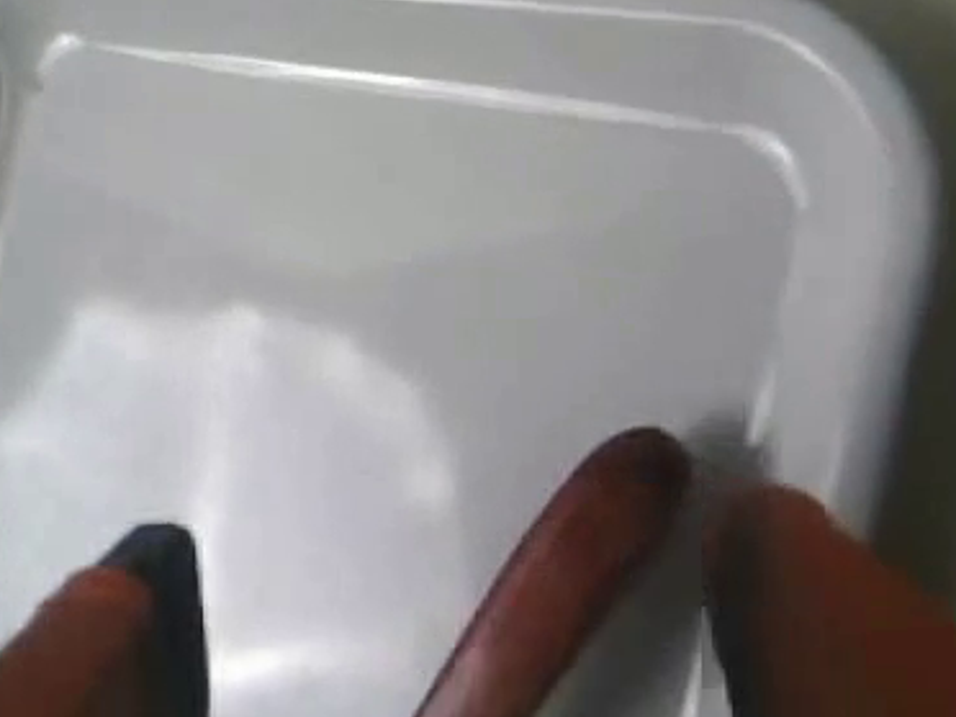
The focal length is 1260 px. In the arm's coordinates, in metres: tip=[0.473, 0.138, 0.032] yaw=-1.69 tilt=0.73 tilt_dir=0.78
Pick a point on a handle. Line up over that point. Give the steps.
Handle: at (517, 666)
Spot straight below the gripper: (645, 568)
Error right in the picture ≈ -0.015 m
Error up in the picture ≈ -0.014 m
Picture right, in the arm's axes = (cos(yaw), sin(yaw)) = (cos(-1.69), sin(-1.69)) = (-0.119, -0.993)
Picture up, in the arm's axes = (-sin(yaw), cos(yaw)) = (0.993, -0.119)
Move = error right * picture right + error up * picture up = -0.015 * (-0.119, -0.993) + (-0.014) * (0.993, -0.119) = (-0.012, 0.017) m
Target = tip + move = (0.473, 0.138) + (-0.012, 0.017) = (0.461, 0.155) m
Length of the move = sqrt((-0.012)^2 + 0.017^2) = 0.021 m
Lined up to begin with (within 0.02 m)? 0.021 >= 0.02, so no
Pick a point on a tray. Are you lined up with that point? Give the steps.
Tray: at (353, 217)
Spot straight below the gripper: (645, 568)
Error right in the picture ≈ -0.055 m
Error up in the picture ≈ 0.046 m
Picture right, in the arm's axes = (cos(yaw), sin(yaw)) = (cos(-1.69), sin(-1.69)) = (-0.119, -0.993)
Picture up, in the arm's axes = (-sin(yaw), cos(yaw)) = (0.993, -0.119)
Move = error right * picture right + error up * picture up = -0.055 * (-0.119, -0.993) + 0.046 * (0.993, -0.119) = (0.052, 0.049) m
Target = tip + move = (0.473, 0.138) + (0.052, 0.049) = (0.525, 0.187) m
Length of the move = sqrt(0.052^2 + 0.049^2) = 0.071 m
Lined up (within 0.02 m)? 0.071 >= 0.02, so no
